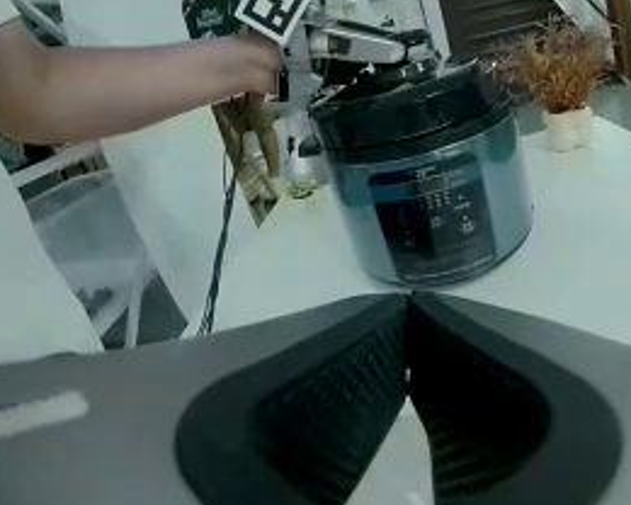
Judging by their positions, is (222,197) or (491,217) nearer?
(491,217)

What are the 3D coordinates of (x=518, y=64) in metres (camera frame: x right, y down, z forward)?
(0.366, -0.330, 0.538)

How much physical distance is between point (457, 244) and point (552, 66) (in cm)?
38.8

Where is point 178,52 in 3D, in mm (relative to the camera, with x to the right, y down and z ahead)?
(-170, -215, 386)

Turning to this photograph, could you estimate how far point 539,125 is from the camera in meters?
1.969

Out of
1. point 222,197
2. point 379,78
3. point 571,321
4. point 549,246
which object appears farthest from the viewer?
point 222,197

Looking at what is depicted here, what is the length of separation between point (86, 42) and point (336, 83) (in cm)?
77.2

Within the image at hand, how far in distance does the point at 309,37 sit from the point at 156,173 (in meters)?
0.721

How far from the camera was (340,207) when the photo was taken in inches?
17.82

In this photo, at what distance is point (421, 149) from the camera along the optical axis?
325mm

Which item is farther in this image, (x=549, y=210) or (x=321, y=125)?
(x=549, y=210)

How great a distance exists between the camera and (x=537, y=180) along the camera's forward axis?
0.542 meters

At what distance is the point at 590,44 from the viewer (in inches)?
17.64

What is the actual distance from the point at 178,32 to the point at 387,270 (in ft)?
3.068

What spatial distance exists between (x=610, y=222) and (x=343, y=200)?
0.349 m

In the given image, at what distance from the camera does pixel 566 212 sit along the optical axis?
1.456 feet

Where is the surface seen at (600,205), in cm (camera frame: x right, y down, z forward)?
(39.3, -4.0, 41.9)

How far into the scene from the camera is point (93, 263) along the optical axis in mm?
1039

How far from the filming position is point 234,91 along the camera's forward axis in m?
0.413

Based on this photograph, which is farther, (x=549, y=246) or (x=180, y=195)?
(x=180, y=195)

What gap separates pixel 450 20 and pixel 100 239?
2419mm

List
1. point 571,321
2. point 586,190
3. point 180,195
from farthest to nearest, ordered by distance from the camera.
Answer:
point 180,195, point 586,190, point 571,321

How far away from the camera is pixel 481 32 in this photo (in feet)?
9.231
